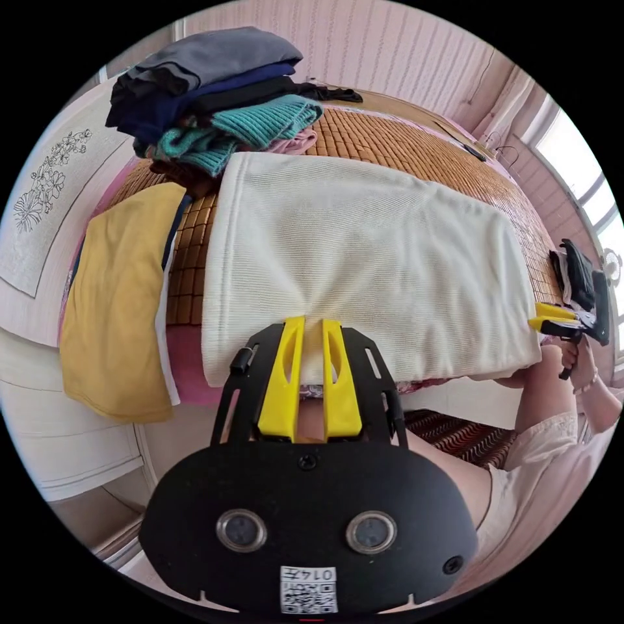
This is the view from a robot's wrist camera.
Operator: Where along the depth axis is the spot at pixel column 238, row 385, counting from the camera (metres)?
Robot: About 0.074 m from the camera.
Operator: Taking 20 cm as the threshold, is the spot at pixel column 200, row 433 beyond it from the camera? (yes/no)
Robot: Yes.
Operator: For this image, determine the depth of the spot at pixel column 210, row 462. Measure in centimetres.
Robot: Estimated at 4.2 cm.
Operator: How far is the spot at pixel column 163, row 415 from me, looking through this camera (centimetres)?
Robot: I'd estimate 13.7 cm.
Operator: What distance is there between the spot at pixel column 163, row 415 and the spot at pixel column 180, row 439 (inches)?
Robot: Looks like 26.2 in.
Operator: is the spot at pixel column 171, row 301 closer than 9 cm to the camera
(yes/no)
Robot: No.
